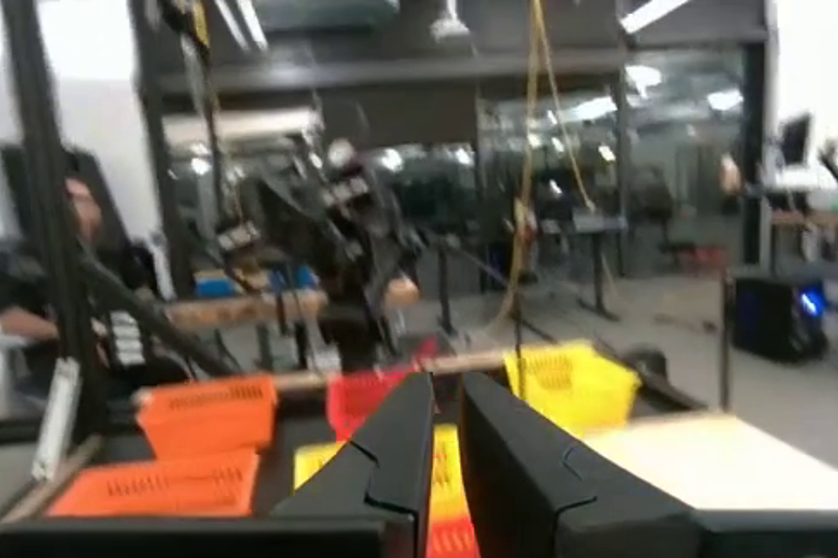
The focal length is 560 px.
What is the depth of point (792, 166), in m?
3.473
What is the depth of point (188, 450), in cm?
63.9
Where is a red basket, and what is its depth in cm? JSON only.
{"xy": [361, 388], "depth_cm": 70.5}
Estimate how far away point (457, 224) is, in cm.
404.8
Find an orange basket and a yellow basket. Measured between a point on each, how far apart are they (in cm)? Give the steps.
Orange basket: pixel (204, 419), depth ≈ 63.3 cm
Yellow basket: pixel (583, 398), depth ≈ 60.7 cm
Gap across the image ≈ 42.1 cm
Depth gap = 63.3 - 60.7 = 2.6 cm
Distance = √(gap across the image² + depth gap²) = √(42.1² + 2.6²) = 42.2 cm
